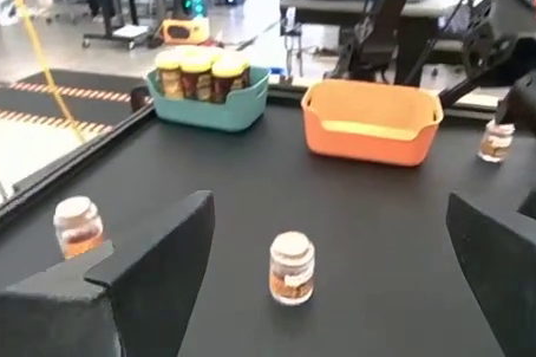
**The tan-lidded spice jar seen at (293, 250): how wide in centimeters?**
About 3.9 centimetres, judging by the image.

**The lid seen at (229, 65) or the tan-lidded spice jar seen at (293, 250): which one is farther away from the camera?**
My answer is the lid.

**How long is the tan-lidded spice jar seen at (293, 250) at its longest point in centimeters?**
I'd say 6.6 centimetres.

